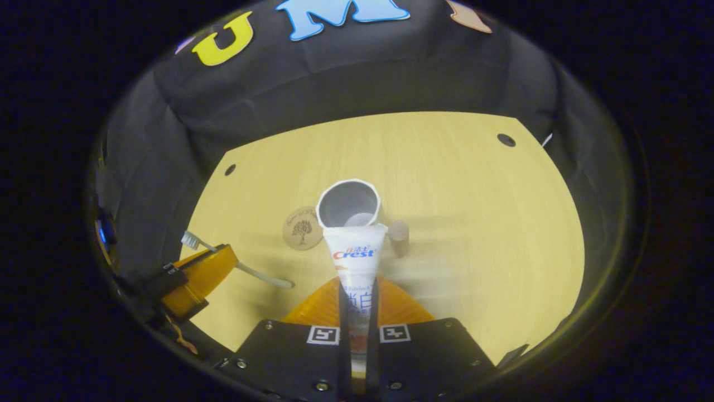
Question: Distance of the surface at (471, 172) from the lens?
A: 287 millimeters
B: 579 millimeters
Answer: A

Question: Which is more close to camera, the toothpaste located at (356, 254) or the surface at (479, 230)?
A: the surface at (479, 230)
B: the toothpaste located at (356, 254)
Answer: B

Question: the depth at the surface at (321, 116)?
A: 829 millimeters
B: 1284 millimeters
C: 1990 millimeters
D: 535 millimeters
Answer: D

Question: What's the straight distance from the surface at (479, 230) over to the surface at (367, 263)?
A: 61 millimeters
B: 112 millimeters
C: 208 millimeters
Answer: C

